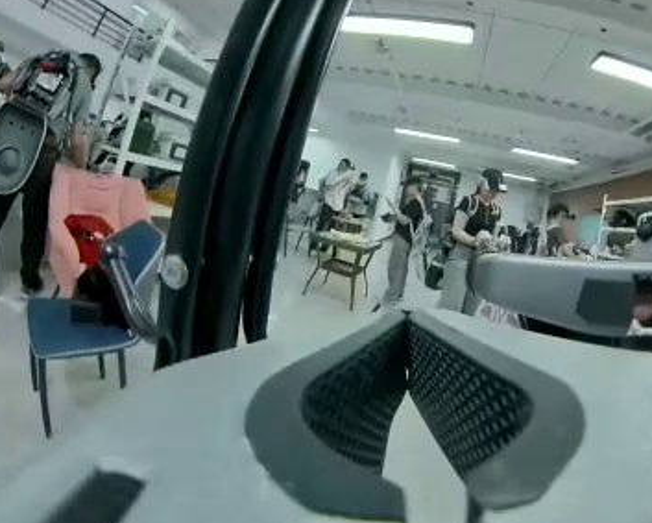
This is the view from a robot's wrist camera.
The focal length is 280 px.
**Question:** For this image, determine the depth of pixel <174, 146>. Roughly is fine. Don't use digits.
**Answer:** Two hundred thirty centimetres.

**Question:** dist pixel <492, 19> to pixel <174, 146>? Roughly is fine. Don't use digits.
**Answer:** Three hundred three centimetres.

**Question:** In three-dimensional space, how far apart are pixel <379, 159> and pixel <490, 89>? Roughly is fine. Don't use digits.
**Answer:** Two hundred sixteen centimetres.

**Question:** I want to know how far pixel <525, 41> is from pixel <562, 15>. Roughly is fine. Don't use digits.
**Answer:** Fifty-nine centimetres.

